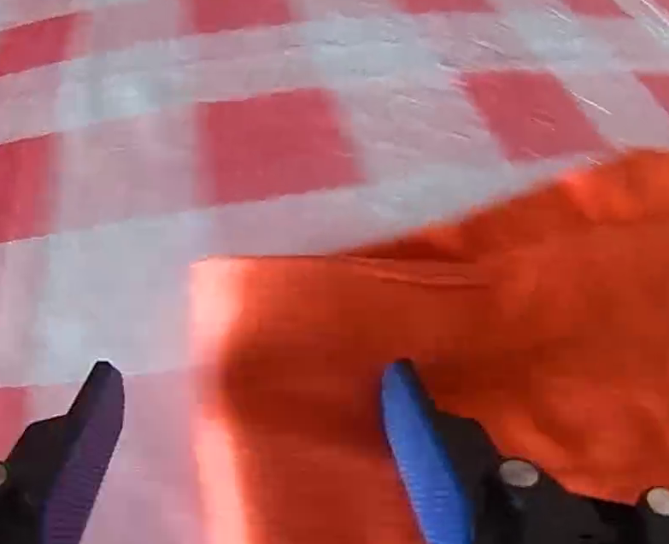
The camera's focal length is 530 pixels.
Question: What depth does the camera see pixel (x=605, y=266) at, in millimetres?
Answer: ~143 mm

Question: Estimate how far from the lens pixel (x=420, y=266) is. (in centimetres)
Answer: ~13.8 cm

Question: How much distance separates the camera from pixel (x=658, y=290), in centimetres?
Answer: ~14.3 cm

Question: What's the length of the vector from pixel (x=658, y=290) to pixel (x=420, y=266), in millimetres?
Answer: ~80 mm

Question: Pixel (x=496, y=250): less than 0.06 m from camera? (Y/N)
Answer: N

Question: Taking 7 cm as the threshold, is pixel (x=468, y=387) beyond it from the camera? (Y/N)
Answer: Y

